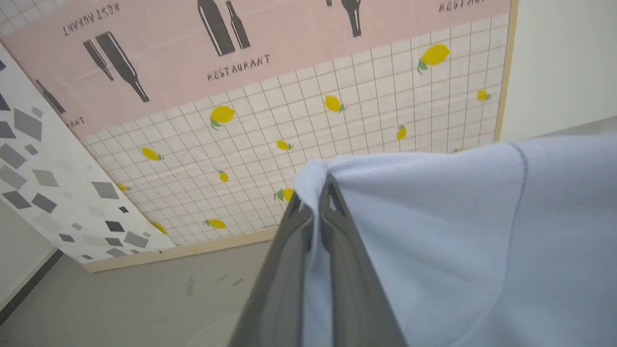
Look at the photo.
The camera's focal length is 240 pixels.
(1) How much extra depth does the surface at (501,103) have over the surface at (236,35)?
A. 10cm
B. 18cm
Solution: A. 10cm
(2) Estimate the camera's range to the tiled wall panel at (289,126).
A. 69cm
B. 98cm
Solution: A. 69cm
(3) Between the surface at (188,113) and the surface at (91,190), which is at greater depth?
A. the surface at (188,113)
B. the surface at (91,190)
Solution: B. the surface at (91,190)
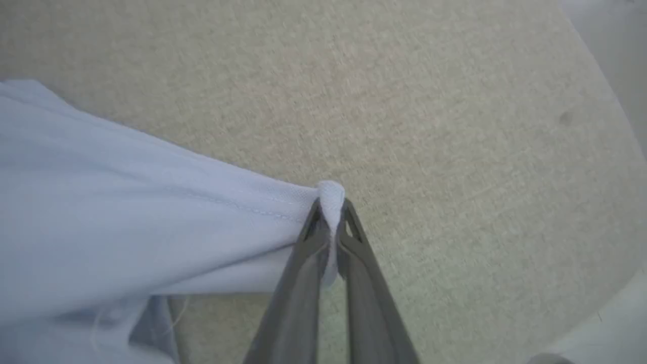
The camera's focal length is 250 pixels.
(4) How much extra depth does the surface at (594,153) have over the surface at (120,286)?
A. 7cm
B. 2cm
C. 14cm
D. 4cm
Solution: D. 4cm
(5) Estimate the camera's range to the surface at (81,241).
A. 48cm
B. 10cm
C. 22cm
Solution: B. 10cm
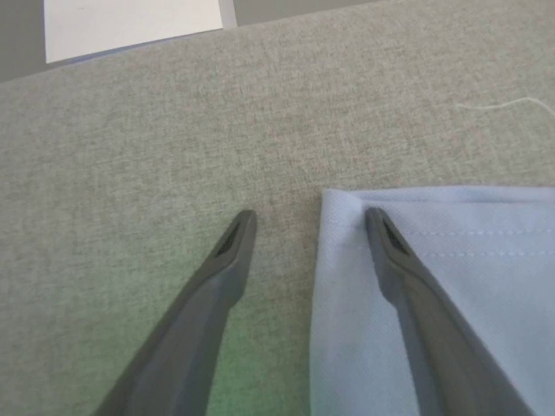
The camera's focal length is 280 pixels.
(6) Estimate the camera's range to the surface at (422,312).
A. 7cm
B. 5cm
Solution: A. 7cm
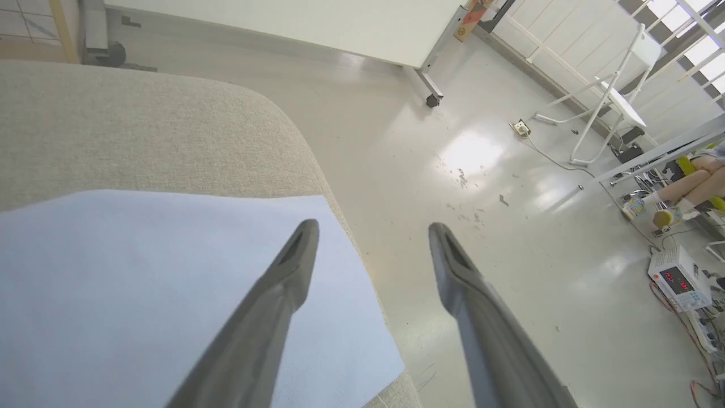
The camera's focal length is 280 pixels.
(7) Estimate the camera's range to the glossy floor at (482,170).
A. 614cm
B. 132cm
C. 1327cm
D. 284cm
Solution: B. 132cm
